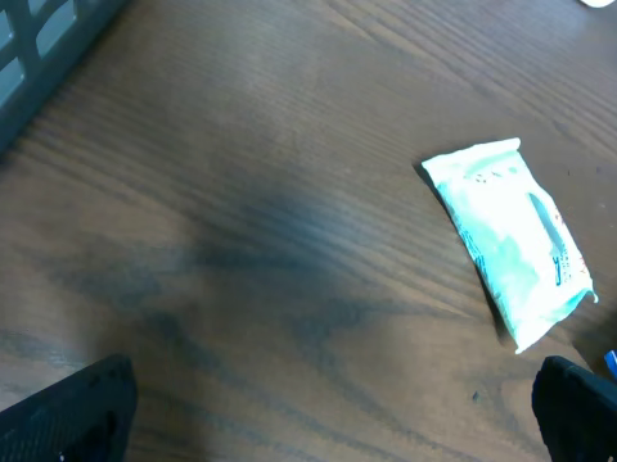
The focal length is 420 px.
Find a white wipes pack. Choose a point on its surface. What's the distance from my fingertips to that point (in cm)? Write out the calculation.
Where the fingertips would meet: pixel (327, 379), depth ≈ 9.5 cm
White wipes pack: pixel (513, 231), depth ≈ 24.4 cm
Ahead = object depth - fingertip depth = 24.4 - 9.5 = 14.9 cm
Right of the fingertips ≈ 10.7 cm
Down from the fingertips ≈ -3.4 cm
Total distance = √(ahead² + right² + down²) = √(14.9² + 10.7² + (-3.4)²) = 18.7 cm
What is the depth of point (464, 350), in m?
0.235
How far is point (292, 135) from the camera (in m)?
0.237
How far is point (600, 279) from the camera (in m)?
0.301
